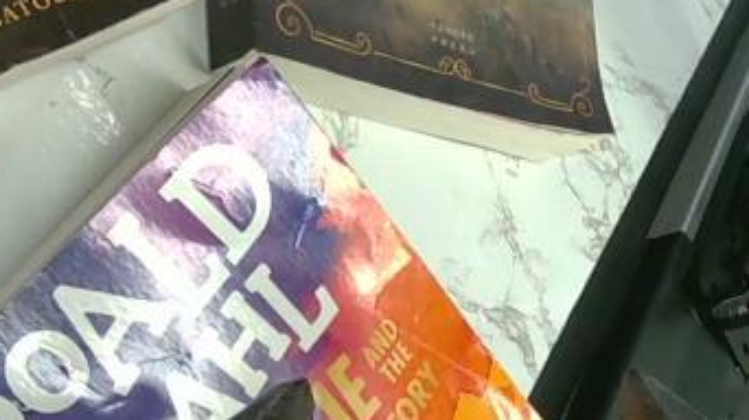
Turning the camera which way, left or right, would succeed in moving the Roald Dahl book near (235, 267) toward the centre of the frame? Left
In normalised coordinates running from -1 at the right edge to +1 at the left edge, is the Roald Dahl book near (235, 267)'s horizontal coordinate negative or positive? Positive
